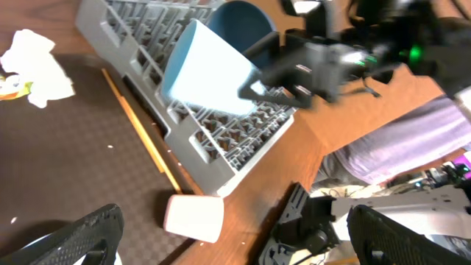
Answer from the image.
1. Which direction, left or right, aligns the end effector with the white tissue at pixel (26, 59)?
Left
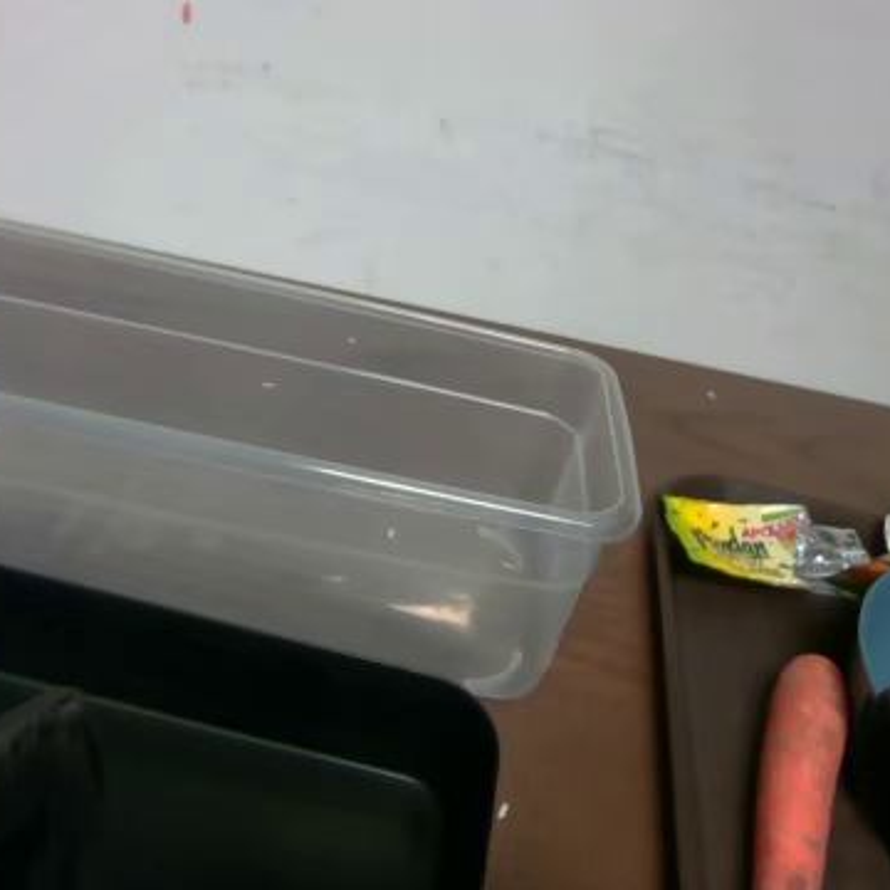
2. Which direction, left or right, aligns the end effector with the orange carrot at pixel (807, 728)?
Right
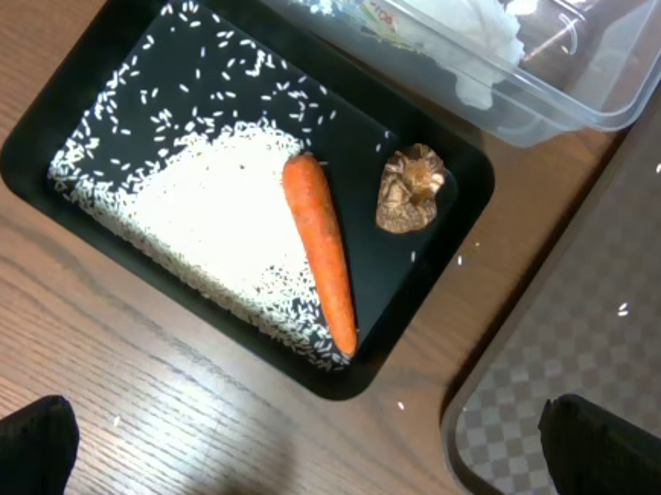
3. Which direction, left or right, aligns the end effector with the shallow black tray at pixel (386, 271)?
Right
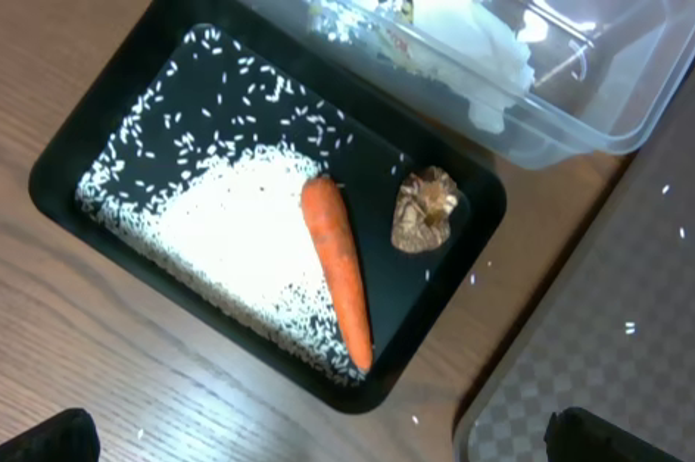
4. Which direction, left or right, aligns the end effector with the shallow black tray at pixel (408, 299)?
Right
